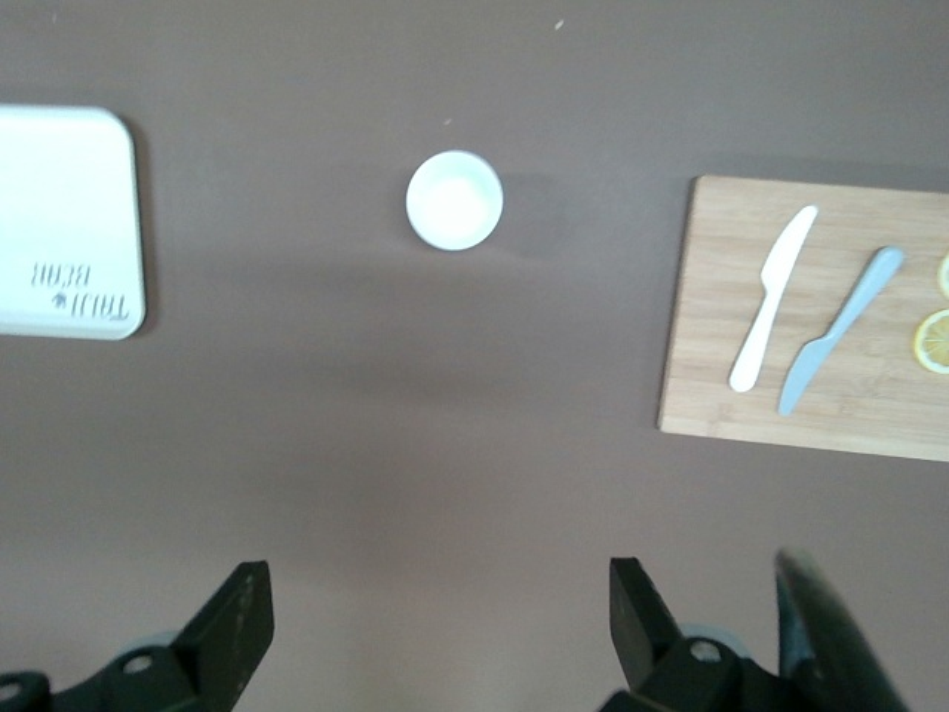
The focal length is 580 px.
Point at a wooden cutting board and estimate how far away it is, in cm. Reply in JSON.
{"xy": [810, 318], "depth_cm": 51.7}
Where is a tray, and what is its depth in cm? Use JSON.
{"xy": [67, 223], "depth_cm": 57.0}
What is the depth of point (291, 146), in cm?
54.1
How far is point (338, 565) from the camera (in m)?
0.620
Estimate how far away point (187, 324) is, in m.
0.583
